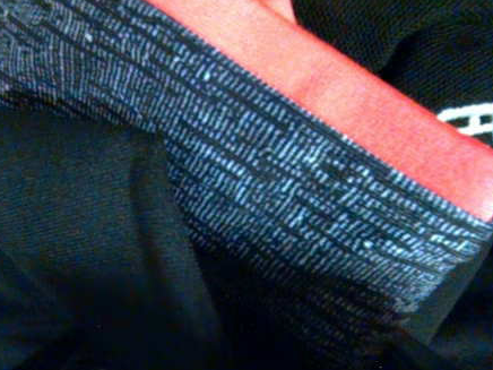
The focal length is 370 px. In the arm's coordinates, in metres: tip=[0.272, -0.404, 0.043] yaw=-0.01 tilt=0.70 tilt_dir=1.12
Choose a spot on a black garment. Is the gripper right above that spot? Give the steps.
Black garment: pixel (468, 46)
Going straight down, the gripper lands at: (234, 325)
Gap right in the picture ~ 0.029 m
Gap up in the picture ~ 0.056 m
Picture right, in the arm's axes = (cos(yaw), sin(yaw)) = (cos(-0.01), sin(-0.01)) = (1.000, -0.010)
Picture up, in the arm's axes = (-sin(yaw), cos(yaw)) = (0.010, 1.000)
Move = gap right * picture right + gap up * picture up = 0.029 * (1.000, -0.010) + 0.056 * (0.010, 1.000) = (0.030, 0.056) m
New position = tip + move = (0.272, -0.404) + (0.030, 0.056) = (0.302, -0.348) m
Length of the move = sqrt(0.030**2 + 0.056**2) = 0.064 m
Lined up (within 0.02 m)? 0.064 >= 0.02, so no
